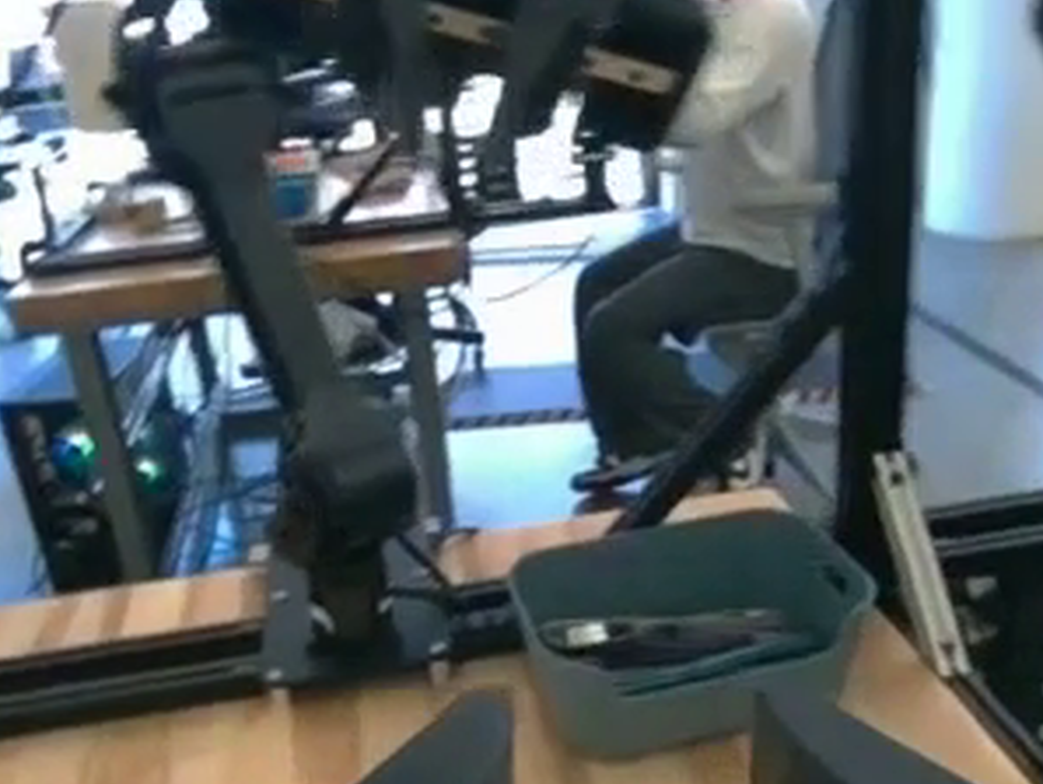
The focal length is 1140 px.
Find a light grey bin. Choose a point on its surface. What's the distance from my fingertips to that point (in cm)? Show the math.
Where the fingertips would meet: pixel (641, 744), depth ≈ 11.0 cm
Light grey bin: pixel (743, 558), depth ≈ 75.5 cm
Forward = object depth - fingertip depth = 75.5 - 11.0 = 64.5 cm
Right of the fingertips ≈ 12.8 cm
Down from the fingertips ≈ -1.1 cm
Straight-line distance = √(forward² + right² + down²) = √(64.5² + 12.8² + (-1.1)²) = 65.8 cm
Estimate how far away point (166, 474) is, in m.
2.442
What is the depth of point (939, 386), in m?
3.357
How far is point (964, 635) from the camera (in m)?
0.829
